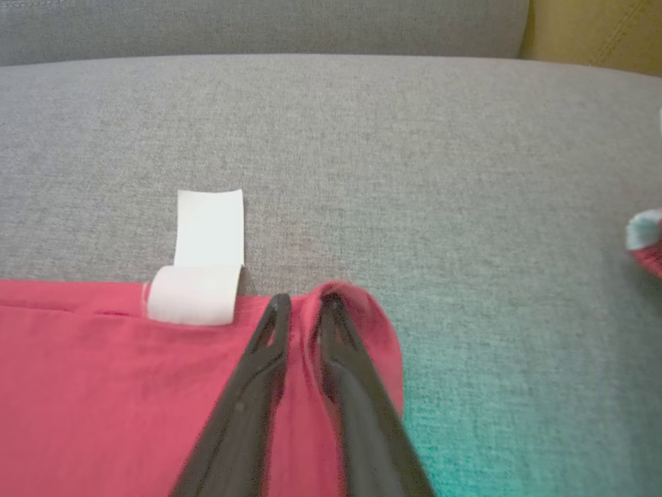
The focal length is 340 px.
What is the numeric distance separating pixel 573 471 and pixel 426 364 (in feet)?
0.165

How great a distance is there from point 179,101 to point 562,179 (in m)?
0.178

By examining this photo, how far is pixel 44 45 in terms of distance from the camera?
0.300m

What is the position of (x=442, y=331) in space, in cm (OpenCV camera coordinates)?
(3.7, 2.8, 11.4)

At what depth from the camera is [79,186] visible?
138mm

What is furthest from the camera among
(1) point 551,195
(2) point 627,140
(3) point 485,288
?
(2) point 627,140

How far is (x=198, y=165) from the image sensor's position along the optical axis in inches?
5.73

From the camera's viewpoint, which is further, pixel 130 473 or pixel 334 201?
pixel 334 201

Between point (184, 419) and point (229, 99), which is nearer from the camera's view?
point (184, 419)

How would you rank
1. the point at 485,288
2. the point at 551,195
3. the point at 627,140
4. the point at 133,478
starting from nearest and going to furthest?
the point at 133,478 → the point at 485,288 → the point at 551,195 → the point at 627,140

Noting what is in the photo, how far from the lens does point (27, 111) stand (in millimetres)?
167

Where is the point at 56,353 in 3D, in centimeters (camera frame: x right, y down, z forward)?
(-9.4, 3.5, 10.4)

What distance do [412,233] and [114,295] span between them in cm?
11.1

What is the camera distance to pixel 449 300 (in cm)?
11.9

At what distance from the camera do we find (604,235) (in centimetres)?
13.6

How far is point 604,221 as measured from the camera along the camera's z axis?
0.456ft

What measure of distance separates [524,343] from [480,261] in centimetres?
3.1

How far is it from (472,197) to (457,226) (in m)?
0.016

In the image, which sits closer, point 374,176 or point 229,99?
point 374,176

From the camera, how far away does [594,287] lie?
0.410 ft

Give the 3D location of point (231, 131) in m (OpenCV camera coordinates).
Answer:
(-0.046, -0.054, 0.158)

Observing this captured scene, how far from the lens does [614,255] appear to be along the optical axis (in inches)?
5.18

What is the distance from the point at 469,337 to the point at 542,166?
0.086 meters
